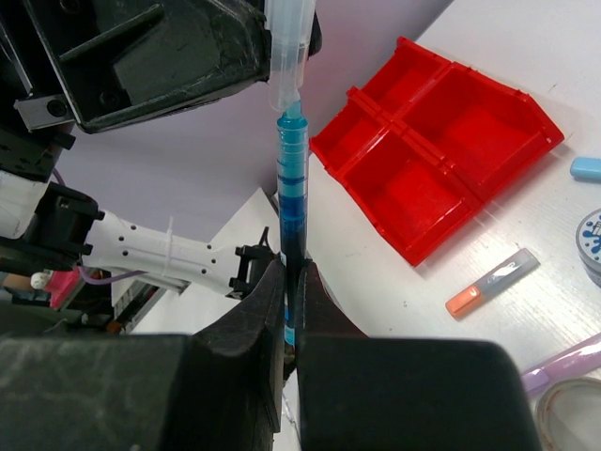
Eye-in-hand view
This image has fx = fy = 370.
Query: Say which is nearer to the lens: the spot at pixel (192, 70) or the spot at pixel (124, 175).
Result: the spot at pixel (192, 70)
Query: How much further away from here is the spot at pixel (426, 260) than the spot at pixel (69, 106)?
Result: 38.4 cm
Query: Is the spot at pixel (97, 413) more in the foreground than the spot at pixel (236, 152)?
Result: yes
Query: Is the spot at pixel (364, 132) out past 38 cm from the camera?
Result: yes
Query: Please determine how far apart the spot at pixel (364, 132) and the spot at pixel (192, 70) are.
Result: 62.5 cm
